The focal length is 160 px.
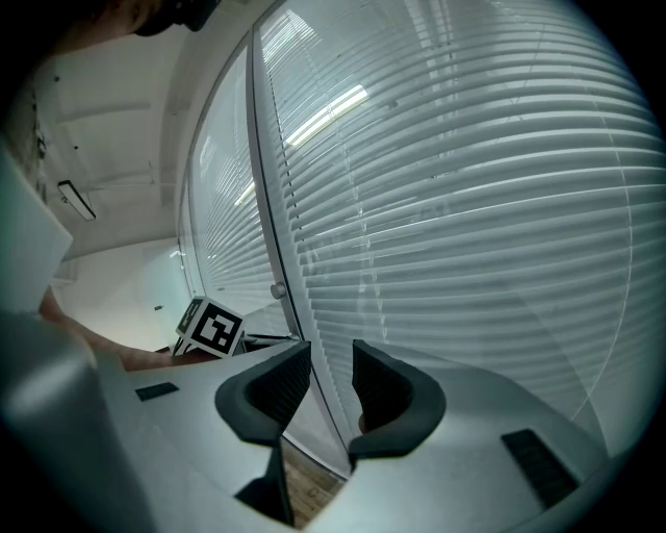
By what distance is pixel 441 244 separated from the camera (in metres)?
0.161

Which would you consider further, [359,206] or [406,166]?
[359,206]

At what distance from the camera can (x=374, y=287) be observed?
227 mm

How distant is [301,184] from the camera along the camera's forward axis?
0.266 meters

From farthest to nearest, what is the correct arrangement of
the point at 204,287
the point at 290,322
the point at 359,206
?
the point at 204,287
the point at 290,322
the point at 359,206

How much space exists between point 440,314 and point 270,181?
0.365 m

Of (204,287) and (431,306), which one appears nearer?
(431,306)

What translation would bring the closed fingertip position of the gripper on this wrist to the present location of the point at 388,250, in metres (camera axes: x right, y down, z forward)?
(0.084, -0.070, 0.097)

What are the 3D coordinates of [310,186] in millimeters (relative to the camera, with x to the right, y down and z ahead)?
(-35, -131, 256)

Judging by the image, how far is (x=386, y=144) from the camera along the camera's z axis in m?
0.171

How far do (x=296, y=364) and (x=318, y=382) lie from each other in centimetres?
31.3

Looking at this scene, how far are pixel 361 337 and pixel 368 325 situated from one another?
0.032 metres

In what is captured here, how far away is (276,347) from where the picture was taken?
0.230 meters

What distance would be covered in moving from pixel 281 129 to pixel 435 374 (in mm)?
526

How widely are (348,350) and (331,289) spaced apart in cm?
12.5

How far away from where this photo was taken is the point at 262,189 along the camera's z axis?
28.3cm

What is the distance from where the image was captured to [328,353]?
31.3cm

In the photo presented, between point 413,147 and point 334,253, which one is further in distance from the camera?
point 334,253

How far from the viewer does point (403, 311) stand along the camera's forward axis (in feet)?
0.674

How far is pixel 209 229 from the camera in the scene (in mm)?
653

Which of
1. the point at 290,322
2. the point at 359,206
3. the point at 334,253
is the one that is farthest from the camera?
the point at 290,322

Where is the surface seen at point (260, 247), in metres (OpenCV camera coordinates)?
(-0.178, -0.039, 0.379)

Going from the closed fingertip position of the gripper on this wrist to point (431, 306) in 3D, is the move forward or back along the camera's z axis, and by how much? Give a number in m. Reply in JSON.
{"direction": "forward", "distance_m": 0.073}

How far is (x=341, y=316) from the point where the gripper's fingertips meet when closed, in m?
0.177

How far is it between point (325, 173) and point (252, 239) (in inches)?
10.75

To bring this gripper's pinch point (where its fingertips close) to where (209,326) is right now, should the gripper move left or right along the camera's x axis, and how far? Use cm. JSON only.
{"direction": "left", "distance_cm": 14.6}

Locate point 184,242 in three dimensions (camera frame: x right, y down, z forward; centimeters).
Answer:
(-139.2, -19.7, 117.6)
